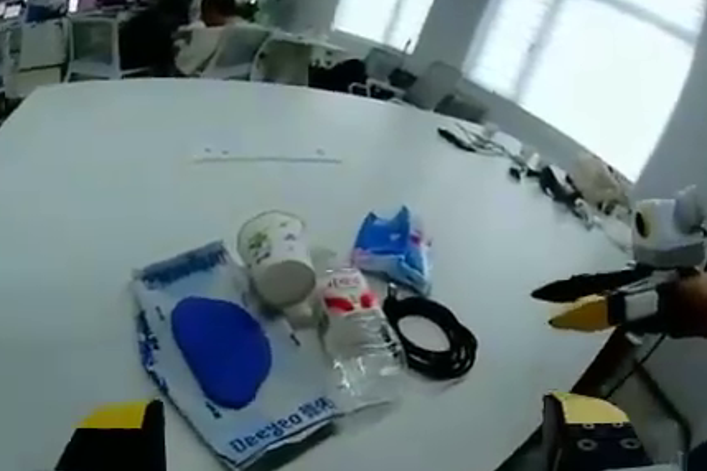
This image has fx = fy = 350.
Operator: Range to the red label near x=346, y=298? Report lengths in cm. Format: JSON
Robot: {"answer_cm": 30.6}
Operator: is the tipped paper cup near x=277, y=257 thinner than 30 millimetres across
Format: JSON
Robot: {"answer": false}
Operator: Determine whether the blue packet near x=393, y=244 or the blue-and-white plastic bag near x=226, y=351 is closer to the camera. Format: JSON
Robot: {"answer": "blue-and-white plastic bag"}
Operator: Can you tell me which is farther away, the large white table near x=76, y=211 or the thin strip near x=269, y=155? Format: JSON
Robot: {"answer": "thin strip"}
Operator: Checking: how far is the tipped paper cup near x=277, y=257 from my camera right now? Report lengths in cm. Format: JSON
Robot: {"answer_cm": 30.0}
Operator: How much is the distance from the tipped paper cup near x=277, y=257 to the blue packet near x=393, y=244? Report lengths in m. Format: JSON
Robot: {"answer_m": 0.209}
